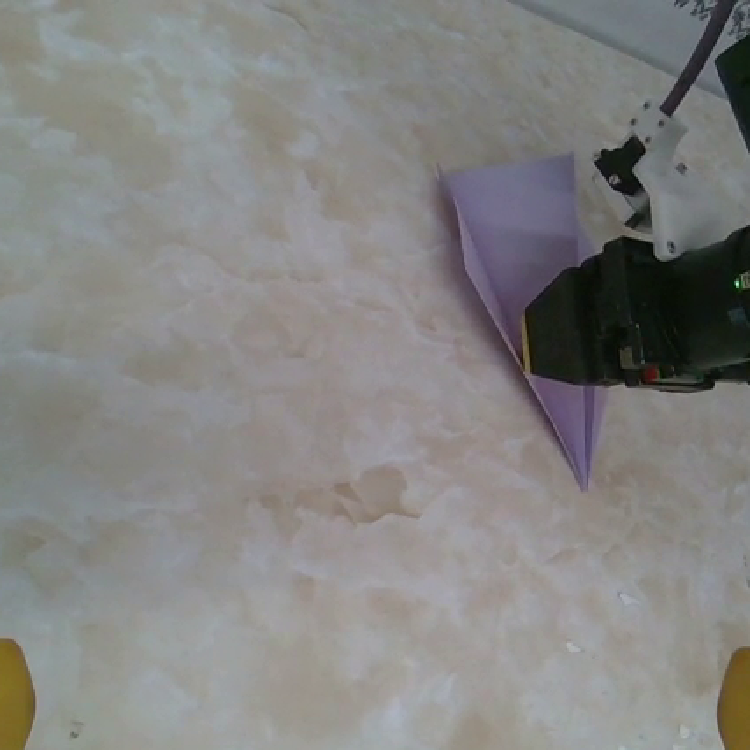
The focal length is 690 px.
- TCP to the lilac paper seen at <519, 232> along tool axis (m): 0.38
- the lilac paper seen at <519, 232> horizontal side vs hand: right
